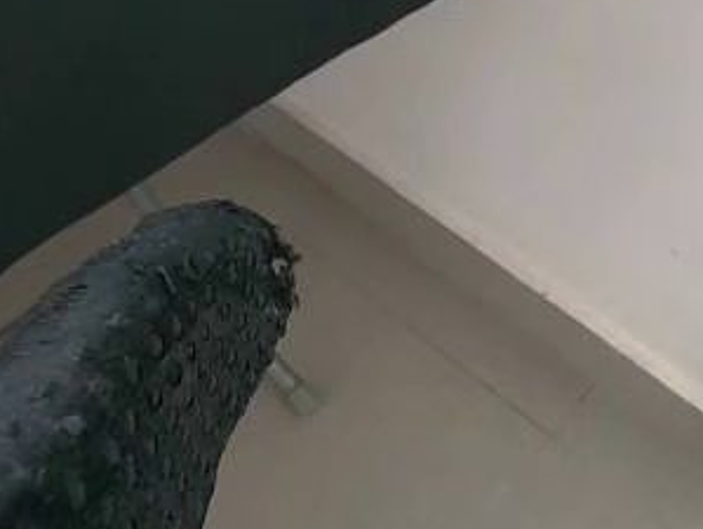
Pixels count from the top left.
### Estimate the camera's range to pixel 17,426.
65 mm

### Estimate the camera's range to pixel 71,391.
68 mm

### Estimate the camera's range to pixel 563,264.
925 mm

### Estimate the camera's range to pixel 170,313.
78 mm

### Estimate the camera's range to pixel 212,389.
87 mm

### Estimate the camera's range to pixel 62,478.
64 mm

